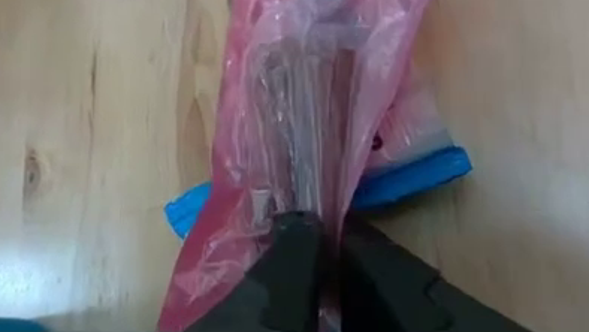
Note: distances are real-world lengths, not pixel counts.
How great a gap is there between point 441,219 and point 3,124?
0.159m

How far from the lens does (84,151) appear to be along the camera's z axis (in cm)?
16.1

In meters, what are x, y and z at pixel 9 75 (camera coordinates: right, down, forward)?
(-0.110, -0.035, 0.182)

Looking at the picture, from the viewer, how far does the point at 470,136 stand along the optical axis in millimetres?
117

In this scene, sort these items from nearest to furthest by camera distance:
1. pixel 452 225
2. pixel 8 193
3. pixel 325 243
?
1. pixel 325 243
2. pixel 452 225
3. pixel 8 193

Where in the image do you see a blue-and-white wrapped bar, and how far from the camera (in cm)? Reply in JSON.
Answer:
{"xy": [401, 180], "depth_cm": 10.9}

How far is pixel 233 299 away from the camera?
2.64 inches

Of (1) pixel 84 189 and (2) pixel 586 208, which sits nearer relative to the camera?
(2) pixel 586 208

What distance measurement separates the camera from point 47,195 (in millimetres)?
163

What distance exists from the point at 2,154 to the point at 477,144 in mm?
162

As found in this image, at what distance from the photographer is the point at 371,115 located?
4.04 inches

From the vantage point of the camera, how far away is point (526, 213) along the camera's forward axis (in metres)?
0.110

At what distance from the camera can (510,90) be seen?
0.381 feet

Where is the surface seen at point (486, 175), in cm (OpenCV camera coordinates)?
(4.5, 0.2, 11.4)

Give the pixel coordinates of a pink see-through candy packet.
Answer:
[316, 138]

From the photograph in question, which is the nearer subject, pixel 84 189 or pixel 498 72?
pixel 498 72

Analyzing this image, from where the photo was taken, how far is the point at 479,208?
11.4 cm

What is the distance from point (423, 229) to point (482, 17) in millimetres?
56
